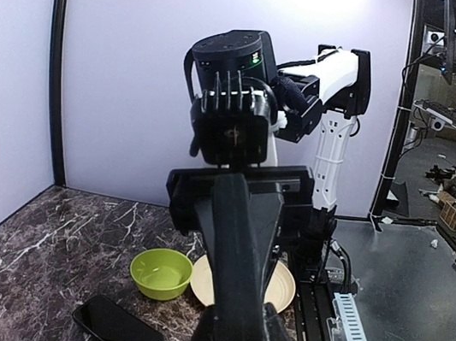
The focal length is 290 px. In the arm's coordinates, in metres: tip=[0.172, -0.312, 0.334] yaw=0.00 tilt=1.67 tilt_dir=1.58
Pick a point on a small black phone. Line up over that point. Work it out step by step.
Small black phone: pixel (123, 333)
Spot straight below the gripper: (240, 315)
Error right in the image ≈ -0.144 m
Error up in the image ≈ 0.203 m (measured parallel to the ground, though from here the point appears below the landing spot)
Image right, in the arm's axes = (cos(yaw), sin(yaw)) = (cos(0.00), sin(0.00)) = (1.000, 0.000)
Image up, in the arm's axes = (-sin(yaw), cos(yaw)) = (0.000, 1.000)
Move = error right · image right + error up · image up = -0.144 · (1.000, 0.000) + 0.203 · (0.000, 1.000) = (-0.144, 0.203) m
New position = tip + move = (0.172, -0.312) + (-0.144, 0.203) = (0.028, -0.109) m
Distance to move = √((-0.144)² + 0.203²) = 0.249 m
Lined up already (within 0.02 m)? 0.249 ≥ 0.02, so no
